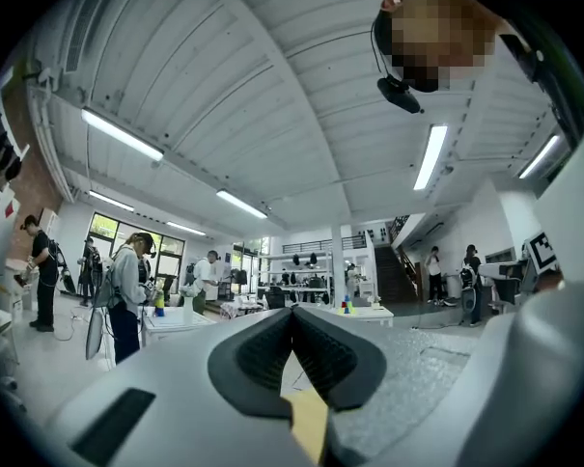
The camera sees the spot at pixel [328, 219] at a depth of 3.89 meters.
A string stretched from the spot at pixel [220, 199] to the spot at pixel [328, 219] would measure 2.77 meters.
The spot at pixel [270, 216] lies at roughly 3.87 meters from the camera.
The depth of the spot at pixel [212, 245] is 5.56 meters.
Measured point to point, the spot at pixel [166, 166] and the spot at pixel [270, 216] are 2.61 meters apart.
